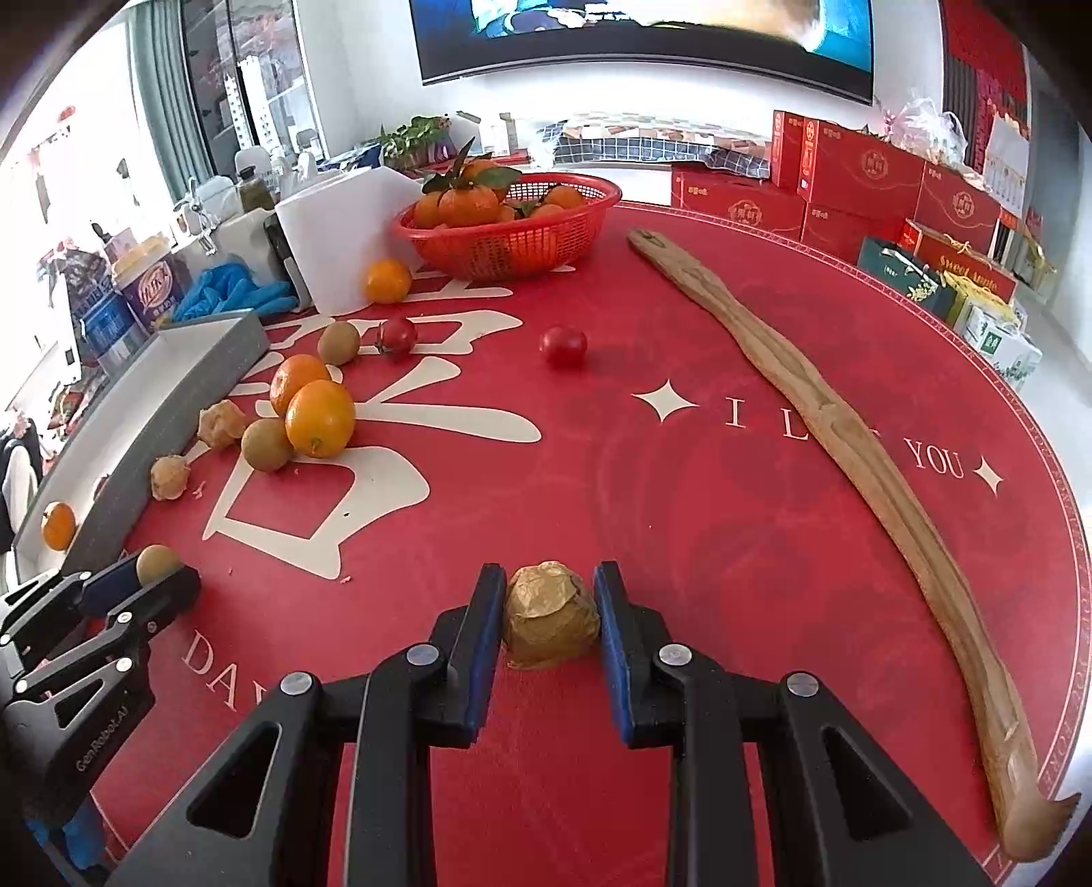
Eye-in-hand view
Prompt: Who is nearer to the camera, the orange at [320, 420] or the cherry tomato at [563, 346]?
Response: The orange.

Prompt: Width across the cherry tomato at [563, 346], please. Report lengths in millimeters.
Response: 22 mm.

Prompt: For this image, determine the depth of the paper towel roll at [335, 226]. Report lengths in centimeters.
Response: 22.6 cm.

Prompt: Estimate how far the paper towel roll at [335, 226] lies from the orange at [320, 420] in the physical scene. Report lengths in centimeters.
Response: 16.8 cm.

